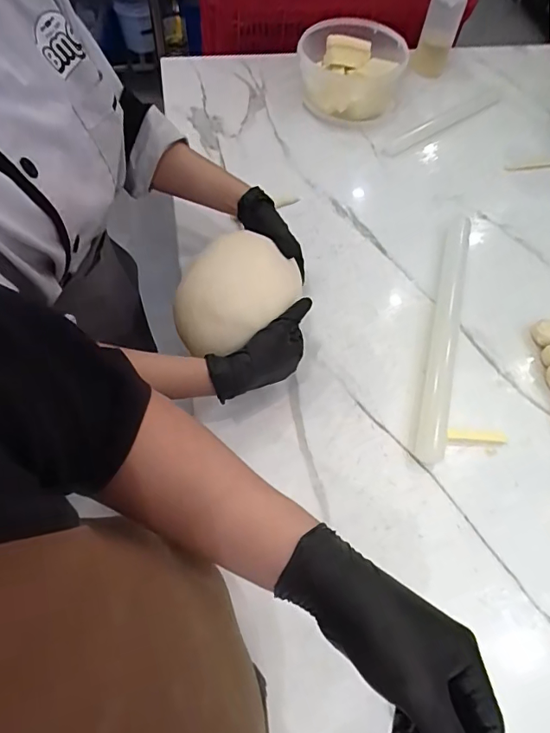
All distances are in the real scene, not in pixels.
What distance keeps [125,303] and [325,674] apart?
2.033 ft

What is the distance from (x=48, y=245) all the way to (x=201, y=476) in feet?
1.03

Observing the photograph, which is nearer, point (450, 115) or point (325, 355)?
point (325, 355)

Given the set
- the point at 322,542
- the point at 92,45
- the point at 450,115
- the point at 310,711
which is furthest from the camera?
the point at 450,115

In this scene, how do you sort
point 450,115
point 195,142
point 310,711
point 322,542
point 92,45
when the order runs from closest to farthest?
point 322,542
point 310,711
point 92,45
point 195,142
point 450,115

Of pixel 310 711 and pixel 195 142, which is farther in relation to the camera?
pixel 195 142

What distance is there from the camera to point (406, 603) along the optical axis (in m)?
0.30

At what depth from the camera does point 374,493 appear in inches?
22.96

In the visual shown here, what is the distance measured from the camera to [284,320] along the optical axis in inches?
22.07

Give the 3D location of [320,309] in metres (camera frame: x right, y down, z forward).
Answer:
(0.067, -0.085, 0.709)

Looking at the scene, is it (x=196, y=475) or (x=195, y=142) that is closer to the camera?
(x=196, y=475)

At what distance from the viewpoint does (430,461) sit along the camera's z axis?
60.2 cm

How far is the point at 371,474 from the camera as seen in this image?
23.44 inches

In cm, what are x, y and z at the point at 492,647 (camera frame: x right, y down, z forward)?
(22.9, 29.6, 50.7)

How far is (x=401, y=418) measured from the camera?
24.84 inches

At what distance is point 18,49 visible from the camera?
499mm

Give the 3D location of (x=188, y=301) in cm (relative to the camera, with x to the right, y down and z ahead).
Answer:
(-10.8, -8.1, 59.6)

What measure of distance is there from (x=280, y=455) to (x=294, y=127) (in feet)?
2.13

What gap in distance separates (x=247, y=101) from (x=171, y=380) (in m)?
0.65

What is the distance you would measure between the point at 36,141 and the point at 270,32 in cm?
71.6

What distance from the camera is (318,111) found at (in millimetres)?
886

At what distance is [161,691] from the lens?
23.2cm

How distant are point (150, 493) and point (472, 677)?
228mm
